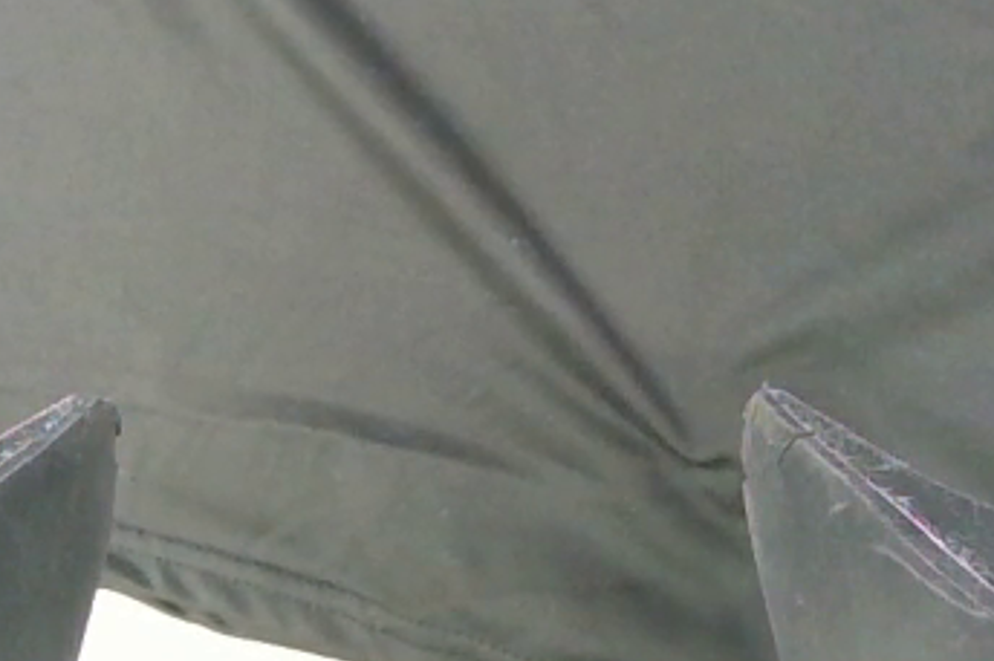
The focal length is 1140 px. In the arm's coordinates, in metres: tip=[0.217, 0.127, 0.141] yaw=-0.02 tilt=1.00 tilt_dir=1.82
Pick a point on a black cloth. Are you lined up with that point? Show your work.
Black cloth: pixel (420, 36)
Spot straight below the gripper: (646, 390)
Gap right in the image ≈ -0.056 m
Gap up in the image ≈ 0.090 m
Image right, in the arm's axes = (cos(yaw), sin(yaw)) = (cos(-0.02), sin(-0.02)) = (1.000, -0.020)
Image up, in the arm's axes = (-sin(yaw), cos(yaw)) = (0.020, 1.000)
Move = gap right × image right + gap up × image up = -0.056 × (1.000, -0.020) + 0.090 × (0.020, 1.000) = (-0.054, 0.091) m
New position = tip + move = (0.217, 0.127) + (-0.054, 0.091) = (0.163, 0.218) m
Distance to move = √((-0.054)² + 0.091²) = 0.106 m
Lined up (within 0.02 m)? 0.106 ≥ 0.02, so no
